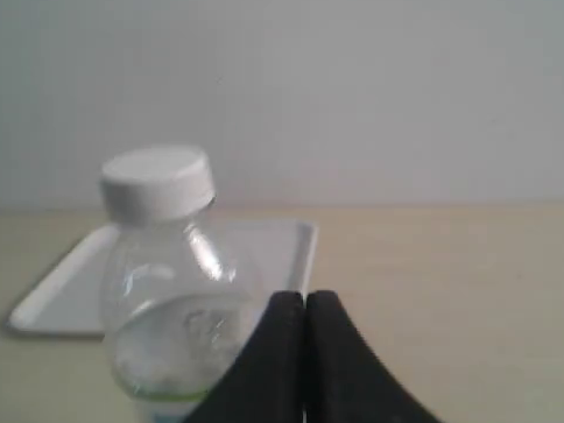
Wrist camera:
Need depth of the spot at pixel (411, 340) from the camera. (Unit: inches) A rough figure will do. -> about 16 inches
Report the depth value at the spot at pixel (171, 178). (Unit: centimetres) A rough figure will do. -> about 21 centimetres
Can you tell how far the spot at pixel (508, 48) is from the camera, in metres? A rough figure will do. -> about 0.51 metres
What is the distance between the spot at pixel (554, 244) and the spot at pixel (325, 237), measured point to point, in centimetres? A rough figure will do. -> about 20 centimetres
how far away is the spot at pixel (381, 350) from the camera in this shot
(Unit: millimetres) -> about 409 millimetres
